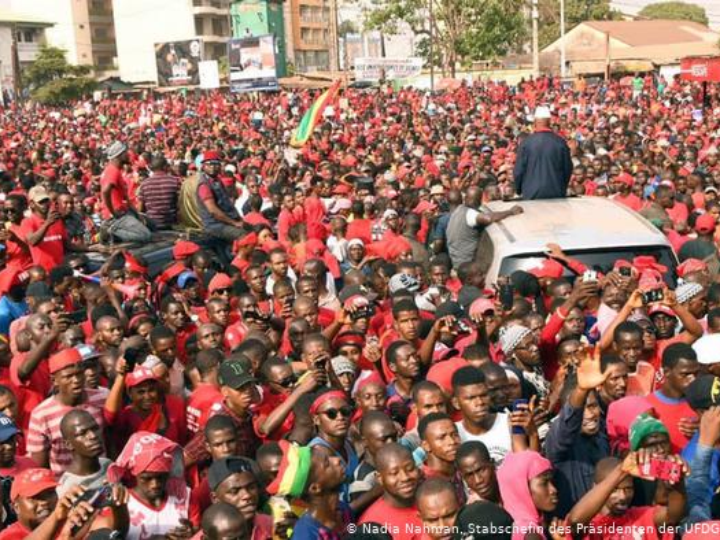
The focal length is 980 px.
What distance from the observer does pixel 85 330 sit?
6.75 m

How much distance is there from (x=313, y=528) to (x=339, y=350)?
7.67ft

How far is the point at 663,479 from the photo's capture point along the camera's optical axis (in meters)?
3.30

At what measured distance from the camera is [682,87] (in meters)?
34.6

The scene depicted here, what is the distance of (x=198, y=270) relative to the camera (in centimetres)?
830

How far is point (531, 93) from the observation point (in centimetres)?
3400

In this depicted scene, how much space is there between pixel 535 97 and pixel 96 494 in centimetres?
3028

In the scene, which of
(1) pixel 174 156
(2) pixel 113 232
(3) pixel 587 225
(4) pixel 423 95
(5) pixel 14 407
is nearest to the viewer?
(5) pixel 14 407

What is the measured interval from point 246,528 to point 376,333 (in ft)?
10.4

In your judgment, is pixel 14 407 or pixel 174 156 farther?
pixel 174 156

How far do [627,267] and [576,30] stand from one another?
60.7 metres

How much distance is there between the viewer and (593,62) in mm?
53269

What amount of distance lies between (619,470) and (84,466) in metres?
2.43

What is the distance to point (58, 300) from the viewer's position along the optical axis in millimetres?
7154

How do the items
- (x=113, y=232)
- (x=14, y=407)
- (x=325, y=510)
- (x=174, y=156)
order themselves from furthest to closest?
1. (x=174, y=156)
2. (x=113, y=232)
3. (x=14, y=407)
4. (x=325, y=510)

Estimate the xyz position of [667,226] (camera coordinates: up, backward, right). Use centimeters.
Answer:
(41, -927, 291)

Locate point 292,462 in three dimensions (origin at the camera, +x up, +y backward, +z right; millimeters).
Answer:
(-774, -3958, -270)

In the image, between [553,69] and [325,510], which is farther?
[553,69]

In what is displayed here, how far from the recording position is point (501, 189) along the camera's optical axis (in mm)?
11716

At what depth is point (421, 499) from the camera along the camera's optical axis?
11.8 feet

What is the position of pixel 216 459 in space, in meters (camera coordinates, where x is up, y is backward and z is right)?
(-0.83, -4.29, -0.63)

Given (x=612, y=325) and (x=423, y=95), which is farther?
(x=423, y=95)

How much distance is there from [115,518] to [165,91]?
203 feet
